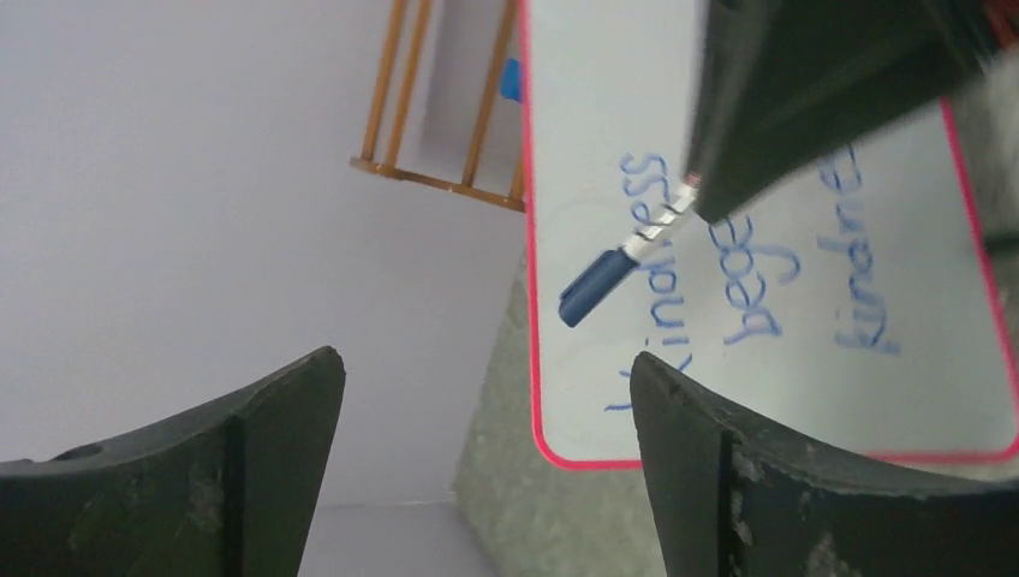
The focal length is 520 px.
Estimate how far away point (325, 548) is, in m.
0.775
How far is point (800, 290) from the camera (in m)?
0.336
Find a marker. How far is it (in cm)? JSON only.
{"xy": [613, 265], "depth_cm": 20.9}
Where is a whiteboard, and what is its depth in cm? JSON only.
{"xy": [815, 305], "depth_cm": 33.3}
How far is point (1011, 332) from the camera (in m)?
0.340
